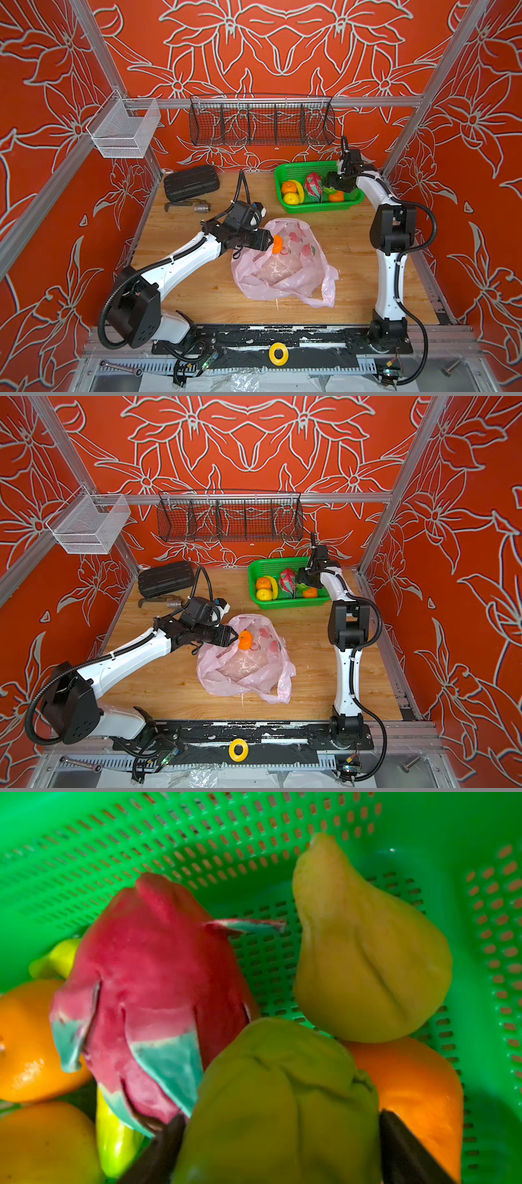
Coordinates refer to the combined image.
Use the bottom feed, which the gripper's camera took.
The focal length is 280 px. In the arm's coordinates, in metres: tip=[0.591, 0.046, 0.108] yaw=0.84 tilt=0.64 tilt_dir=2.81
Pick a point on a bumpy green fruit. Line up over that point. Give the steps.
Bumpy green fruit: pixel (274, 1093)
Spot straight below the gripper: (287, 1129)
Gap right in the image ≈ 0.004 m
Gap up in the image ≈ 0.018 m
Image right, in the arm's axes = (cos(yaw), sin(yaw)) = (cos(0.84), sin(0.84)) = (0.667, 0.745)
Image up, in the arm's axes = (-sin(yaw), cos(yaw)) = (-0.745, 0.667)
Move = gap right × image right + gap up × image up = 0.004 × (0.667, 0.745) + 0.018 × (-0.745, 0.667) = (-0.011, 0.015) m
Goal = tip + move = (0.591, 0.046) + (-0.011, 0.015) = (0.580, 0.061) m
Distance to move = √((-0.011)² + 0.015²) = 0.019 m
Lined up to begin with (within 0.02 m)? 0.019 < 0.02, so yes
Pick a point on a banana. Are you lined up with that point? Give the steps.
Banana: pixel (115, 1145)
Spot straight below the gripper: (287, 1129)
Gap right in the image ≈ -0.123 m
Gap up in the image ≈ -0.042 m
Image right, in the arm's axes = (cos(yaw), sin(yaw)) = (cos(0.84), sin(0.84)) = (0.667, 0.745)
Image up, in the arm's axes = (-sin(yaw), cos(yaw)) = (-0.745, 0.667)
Move = gap right × image right + gap up × image up = -0.123 × (0.667, 0.745) + (-0.042) × (-0.745, 0.667) = (-0.051, -0.120) m
Goal = tip + move = (0.591, 0.046) + (-0.051, -0.120) = (0.540, -0.074) m
Distance to move = √((-0.051)² + (-0.120)²) = 0.130 m
Lined up (within 0.02 m)? 0.130 ≥ 0.02, so no
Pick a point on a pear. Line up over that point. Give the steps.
Pear: pixel (366, 954)
Spot straight below the gripper: (287, 1129)
Gap right in the image ≈ 0.027 m
Gap up in the image ≈ 0.058 m
Image right, in the arm's axes = (cos(yaw), sin(yaw)) = (cos(0.84), sin(0.84)) = (0.667, 0.745)
Image up, in the arm's axes = (-sin(yaw), cos(yaw)) = (-0.745, 0.667)
Move = gap right × image right + gap up × image up = 0.027 × (0.667, 0.745) + 0.058 × (-0.745, 0.667) = (-0.025, 0.059) m
Goal = tip + move = (0.591, 0.046) + (-0.025, 0.059) = (0.566, 0.105) m
Distance to move = √((-0.025)² + 0.059²) = 0.064 m
Lined up to begin with (within 0.02 m)? 0.064 ≥ 0.02, so no
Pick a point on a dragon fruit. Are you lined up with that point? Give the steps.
Dragon fruit: pixel (153, 984)
Spot straight below the gripper: (287, 1129)
Gap right in the image ≈ -0.055 m
Gap up in the image ≈ 0.046 m
Image right, in the arm's axes = (cos(yaw), sin(yaw)) = (cos(0.84), sin(0.84)) = (0.667, 0.745)
Image up, in the arm's axes = (-sin(yaw), cos(yaw)) = (-0.745, 0.667)
Move = gap right × image right + gap up × image up = -0.055 × (0.667, 0.745) + 0.046 × (-0.745, 0.667) = (-0.071, -0.010) m
Goal = tip + move = (0.591, 0.046) + (-0.071, -0.010) = (0.520, 0.036) m
Distance to move = √((-0.071)² + (-0.010)²) = 0.072 m
Lined up (within 0.02 m)? 0.072 ≥ 0.02, so no
